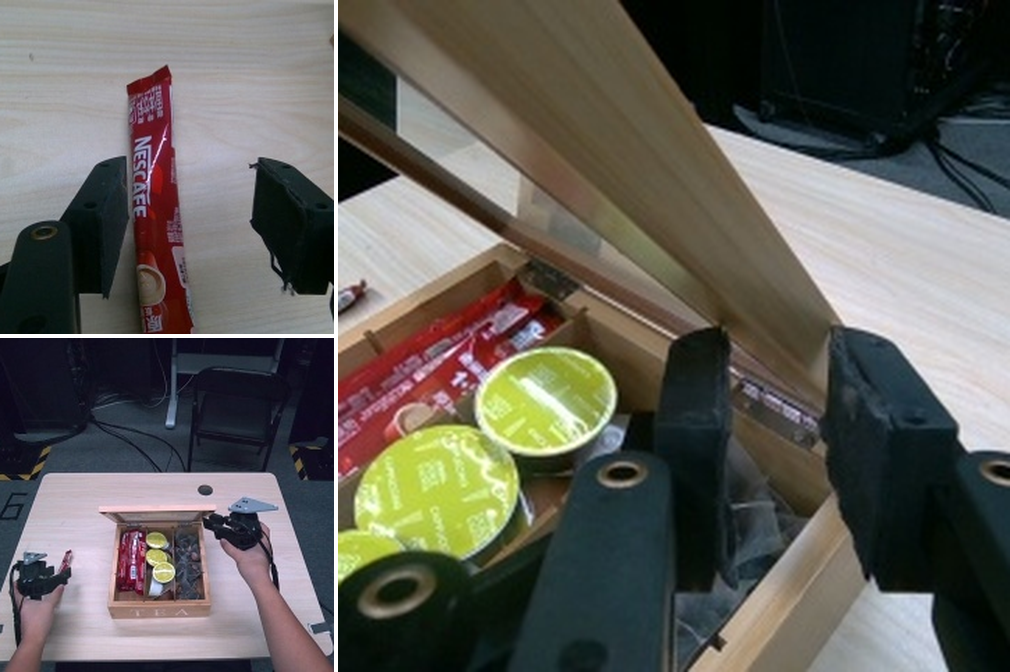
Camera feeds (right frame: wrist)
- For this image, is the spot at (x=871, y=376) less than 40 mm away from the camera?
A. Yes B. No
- B. No
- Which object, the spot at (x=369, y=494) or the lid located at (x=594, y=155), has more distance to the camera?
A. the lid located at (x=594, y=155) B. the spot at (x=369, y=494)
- B. the spot at (x=369, y=494)
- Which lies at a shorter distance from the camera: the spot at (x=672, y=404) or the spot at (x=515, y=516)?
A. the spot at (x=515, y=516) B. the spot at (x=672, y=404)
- B. the spot at (x=672, y=404)
